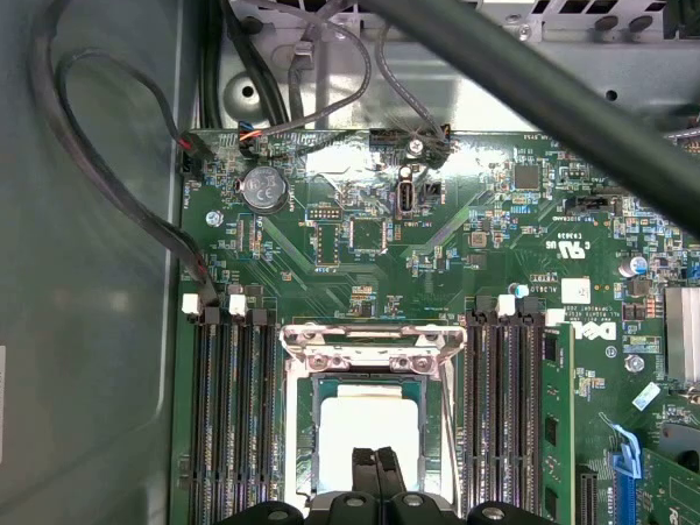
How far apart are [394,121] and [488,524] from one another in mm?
182

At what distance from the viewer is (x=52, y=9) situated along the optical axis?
128 millimetres

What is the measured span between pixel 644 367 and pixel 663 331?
1.8 centimetres

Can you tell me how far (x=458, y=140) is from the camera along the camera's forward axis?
0.215 metres

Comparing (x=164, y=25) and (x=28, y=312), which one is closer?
(x=28, y=312)

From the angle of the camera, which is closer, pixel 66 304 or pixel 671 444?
pixel 66 304

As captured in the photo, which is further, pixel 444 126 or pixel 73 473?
pixel 444 126

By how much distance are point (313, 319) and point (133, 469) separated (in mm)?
94

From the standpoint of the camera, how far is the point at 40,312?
0.419ft

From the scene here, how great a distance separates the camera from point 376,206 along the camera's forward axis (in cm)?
21.3

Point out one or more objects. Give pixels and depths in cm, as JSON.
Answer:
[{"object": "silver cpu cover", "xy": [374, 361], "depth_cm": 19.7}]

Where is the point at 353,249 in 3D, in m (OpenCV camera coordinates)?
(0.002, -0.006, 0.212)

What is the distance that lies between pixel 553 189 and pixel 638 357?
0.084 m

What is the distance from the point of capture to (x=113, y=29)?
163mm

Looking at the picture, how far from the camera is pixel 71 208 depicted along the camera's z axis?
142 mm

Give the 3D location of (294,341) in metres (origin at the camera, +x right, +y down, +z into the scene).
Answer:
(-0.024, 0.034, 0.200)

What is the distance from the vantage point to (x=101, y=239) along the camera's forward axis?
158mm

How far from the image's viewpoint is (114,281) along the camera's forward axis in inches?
6.53
